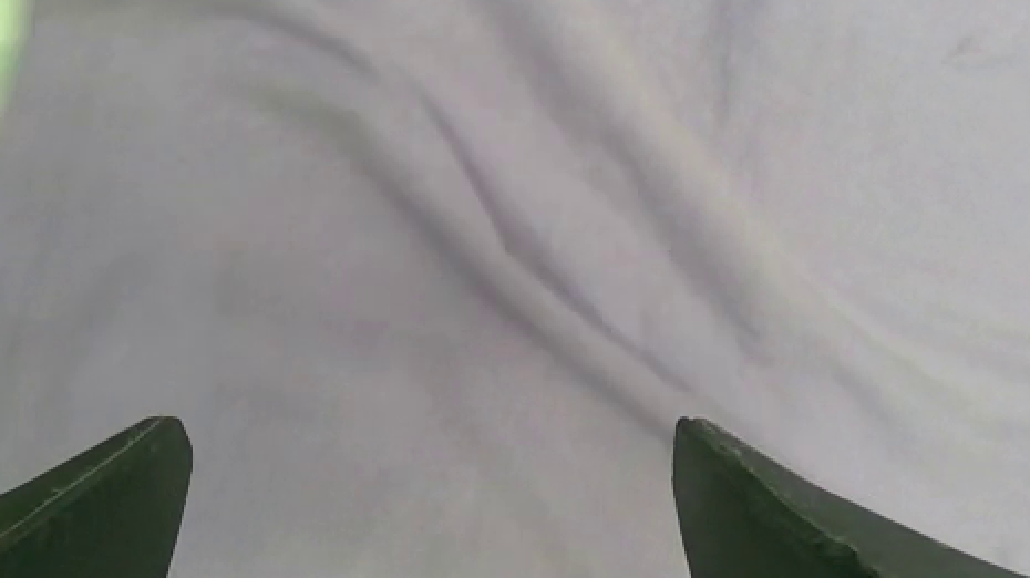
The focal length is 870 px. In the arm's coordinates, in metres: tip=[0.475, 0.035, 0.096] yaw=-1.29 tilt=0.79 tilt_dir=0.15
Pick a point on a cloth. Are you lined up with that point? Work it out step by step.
Cloth: pixel (488, 114)
Spot straight below the gripper: (395, 362)
Error right in the picture ≈ 0.025 m
Error up in the picture ≈ 0.068 m
Picture right, in the arm's axes = (cos(yaw), sin(yaw)) = (cos(-1.29), sin(-1.29)) = (0.277, -0.961)
Picture up, in the arm's axes = (-sin(yaw), cos(yaw)) = (0.961, 0.277)
Move = error right × picture right + error up × picture up = 0.025 × (0.277, -0.961) + 0.068 × (0.961, 0.277) = (0.072, -0.005) m
Target = tip + move = (0.475, 0.035) + (0.072, -0.005) = (0.547, 0.030) m
Distance to move = √(0.072² + (-0.005)²) = 0.072 m
Lined up (within 0.02 m)? 0.072 ≥ 0.02, so no
